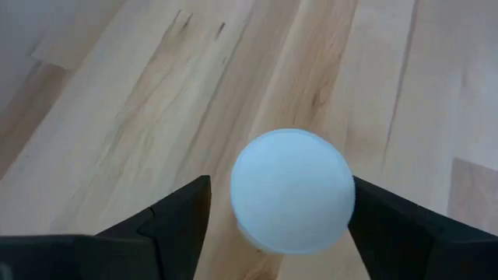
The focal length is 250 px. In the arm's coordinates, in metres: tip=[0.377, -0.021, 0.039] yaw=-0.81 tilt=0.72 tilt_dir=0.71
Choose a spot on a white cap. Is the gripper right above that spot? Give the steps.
White cap: at (292, 190)
Going straight down, the gripper lands at: (274, 186)
Gap right in the picture: about 0.003 m
Gap up in the picture: about -0.006 m
Picture right, in the arm's axes = (cos(yaw), sin(yaw)) = (cos(-0.81), sin(-0.81)) = (0.689, -0.724)
Picture up, in the arm's axes = (-sin(yaw), cos(yaw)) = (0.724, 0.689)
Move = gap right * picture right + gap up * picture up = 0.003 * (0.689, -0.724) + (-0.006) * (0.724, 0.689) = (-0.002, -0.006) m
Target = tip + move = (0.377, -0.021) + (-0.002, -0.006) = (0.375, -0.027) m
Length of the move = sqrt((-0.002)^2 + (-0.006)^2) = 0.006 m
Lined up (within 0.02 m)? 0.006 < 0.02, so yes
